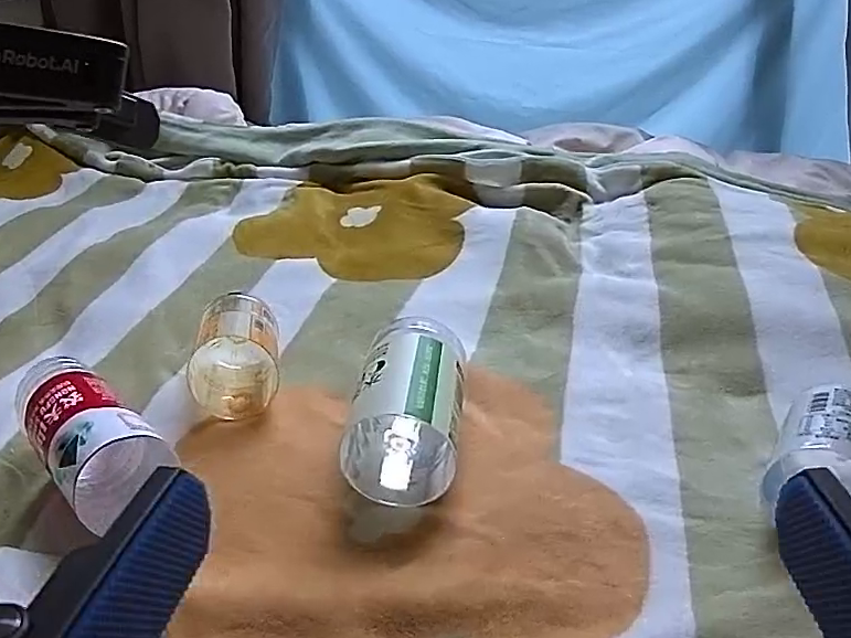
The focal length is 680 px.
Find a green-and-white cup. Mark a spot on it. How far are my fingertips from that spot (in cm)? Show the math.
Where the fingertips would meet: at (490, 472), depth ≈ 12.9 cm
Green-and-white cup: at (407, 414), depth ≈ 33.8 cm
Forward = object depth - fingertip depth = 33.8 - 12.9 = 20.9 cm
Right of the fingertips ≈ -4.0 cm
Down from the fingertips ≈ 2.9 cm
Straight-line distance = √(forward² + right² + down²) = √(20.9² + (-4.0)² + 2.9²) = 21.5 cm
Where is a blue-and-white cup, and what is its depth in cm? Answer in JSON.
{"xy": [830, 427], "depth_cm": 31.1}
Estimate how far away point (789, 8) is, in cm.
110.9
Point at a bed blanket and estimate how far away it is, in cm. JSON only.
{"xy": [598, 635], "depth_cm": 26.4}
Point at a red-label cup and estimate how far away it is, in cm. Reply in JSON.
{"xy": [91, 442], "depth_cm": 28.6}
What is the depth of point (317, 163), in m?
0.822
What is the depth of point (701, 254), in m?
0.596
